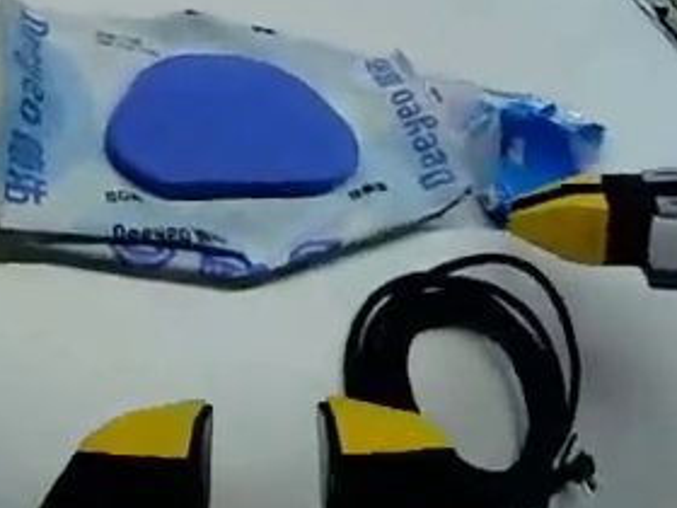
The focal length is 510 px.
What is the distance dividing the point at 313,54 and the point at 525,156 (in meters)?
0.147

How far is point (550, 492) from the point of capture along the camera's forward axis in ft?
0.601

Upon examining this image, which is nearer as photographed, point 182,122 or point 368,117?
point 182,122

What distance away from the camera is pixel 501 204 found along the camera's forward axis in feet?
0.876

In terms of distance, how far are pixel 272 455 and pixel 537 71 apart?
0.396 m

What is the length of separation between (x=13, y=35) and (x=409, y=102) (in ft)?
0.616

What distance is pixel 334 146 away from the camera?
22.4 cm

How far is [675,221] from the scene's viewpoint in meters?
0.173

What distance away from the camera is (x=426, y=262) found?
228 millimetres

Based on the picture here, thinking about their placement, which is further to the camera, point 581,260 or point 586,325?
point 586,325

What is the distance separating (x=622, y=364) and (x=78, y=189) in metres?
0.288

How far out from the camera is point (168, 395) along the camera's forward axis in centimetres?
14.8

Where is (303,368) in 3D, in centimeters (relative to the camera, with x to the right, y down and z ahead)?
(-1.1, 4.0, 17.5)

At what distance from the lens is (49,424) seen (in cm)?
12.5

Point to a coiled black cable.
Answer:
[475,320]

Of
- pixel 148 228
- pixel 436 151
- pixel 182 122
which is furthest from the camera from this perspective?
pixel 436 151

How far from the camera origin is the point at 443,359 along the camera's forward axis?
0.203 m

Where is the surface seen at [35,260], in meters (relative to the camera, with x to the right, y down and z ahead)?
(-0.098, 0.005, 0.146)
